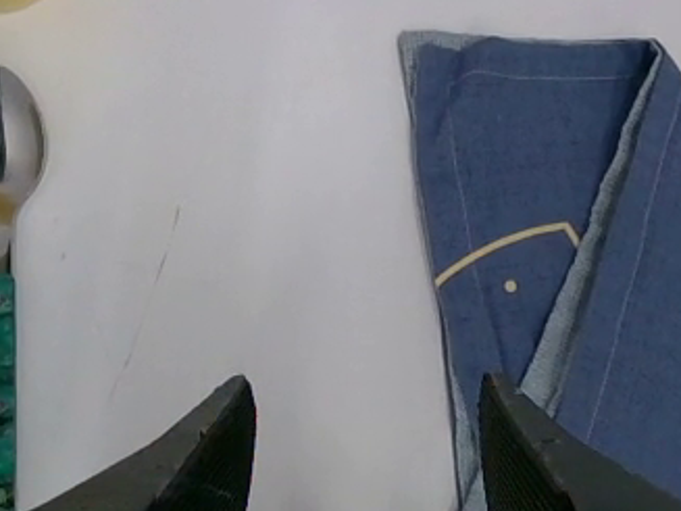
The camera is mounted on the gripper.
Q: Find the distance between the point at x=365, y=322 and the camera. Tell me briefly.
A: Estimated at 391 mm.
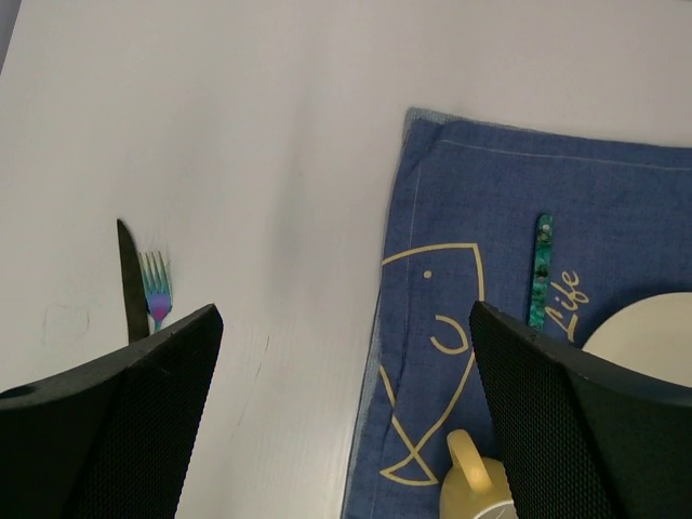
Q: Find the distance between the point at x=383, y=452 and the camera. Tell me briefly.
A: Estimated at 352 mm.
